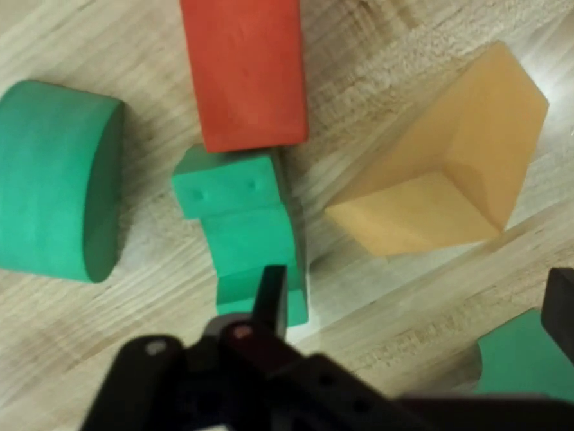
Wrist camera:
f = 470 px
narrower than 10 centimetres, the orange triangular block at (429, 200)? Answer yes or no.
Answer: yes
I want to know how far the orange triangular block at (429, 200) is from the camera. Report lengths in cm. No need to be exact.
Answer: about 17 centimetres
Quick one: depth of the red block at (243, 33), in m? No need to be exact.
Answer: about 0.15 metres
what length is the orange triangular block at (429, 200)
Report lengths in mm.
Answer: about 99 millimetres
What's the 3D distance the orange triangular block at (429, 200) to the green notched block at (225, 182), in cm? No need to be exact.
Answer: about 7 centimetres
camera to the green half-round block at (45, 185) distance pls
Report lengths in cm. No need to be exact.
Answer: about 16 centimetres
